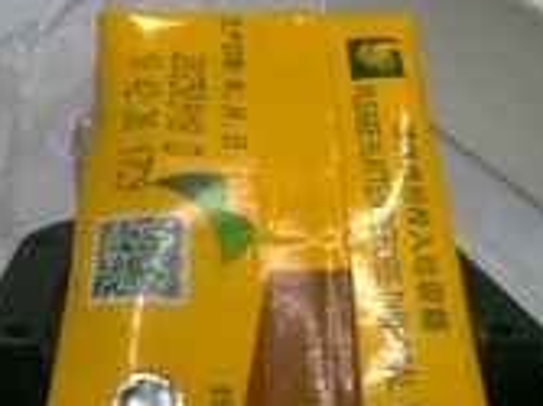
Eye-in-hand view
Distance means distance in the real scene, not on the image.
straight-line distance the spot at pixel (x=82, y=79) to the spot at pixel (x=141, y=332) = 125 millimeters
range to the spot at pixel (x=313, y=271) = 77 millimeters
sensor-to-spot at pixel (x=141, y=332) distance = 71 millimeters
larger camera distance the spot at pixel (x=82, y=79) or the spot at pixel (x=508, y=82) = the spot at pixel (x=508, y=82)
less depth (the spot at pixel (x=456, y=215) vs the spot at pixel (x=196, y=290)) = the spot at pixel (x=196, y=290)
depth at the spot at pixel (x=521, y=293) = 259 millimeters
